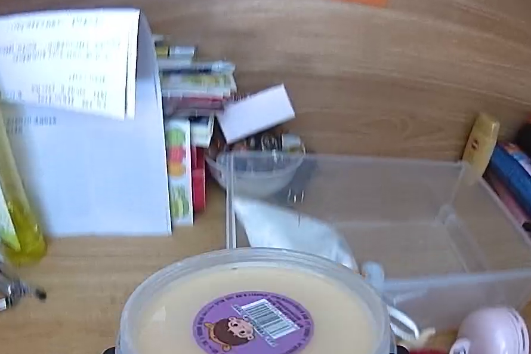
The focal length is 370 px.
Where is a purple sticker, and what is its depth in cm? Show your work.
Pixel: (245, 328)
Edges: (192, 328), (312, 328)
Span in pixels = 312 - 192 = 120 px
True span ≈ 2.8 cm
Distance = focal length · true span / span in pixels = 370 · 2.8 / 120 = 8.6 cm
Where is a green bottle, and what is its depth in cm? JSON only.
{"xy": [17, 222], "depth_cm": 27.5}
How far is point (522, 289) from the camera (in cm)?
23.5
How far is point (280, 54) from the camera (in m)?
0.374
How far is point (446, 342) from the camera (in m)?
0.262
